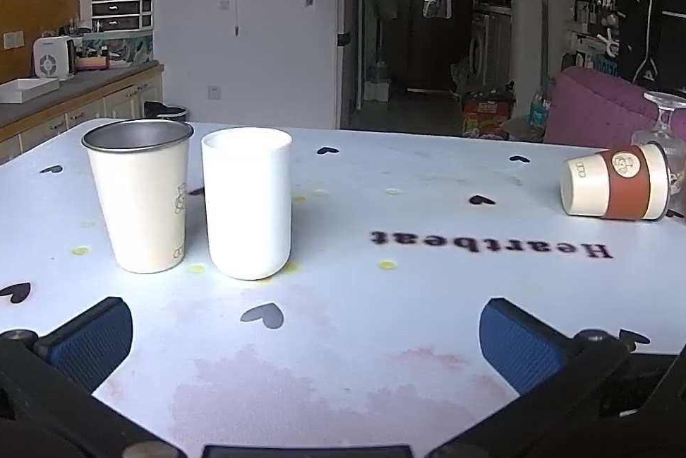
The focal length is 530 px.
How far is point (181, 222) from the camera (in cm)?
38.2
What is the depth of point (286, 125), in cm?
303.8
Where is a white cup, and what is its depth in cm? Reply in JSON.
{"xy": [245, 162], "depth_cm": 33.4}
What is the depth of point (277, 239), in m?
0.365
